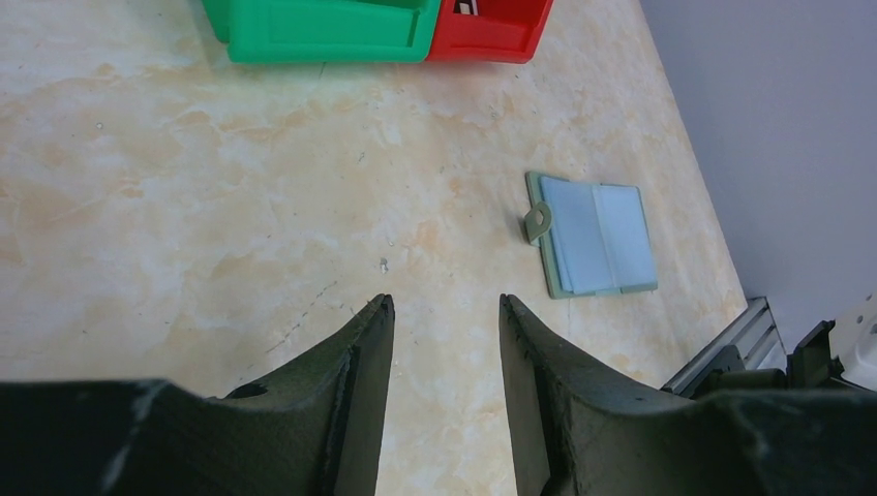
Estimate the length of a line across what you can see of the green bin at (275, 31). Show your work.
True size ≈ 11.7 cm
Opposite edges: (214, 31), (432, 31)
Size in pixels = 432 - 214 = 218 px
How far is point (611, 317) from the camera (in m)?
0.39
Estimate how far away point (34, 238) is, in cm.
15.6
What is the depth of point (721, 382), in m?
0.45
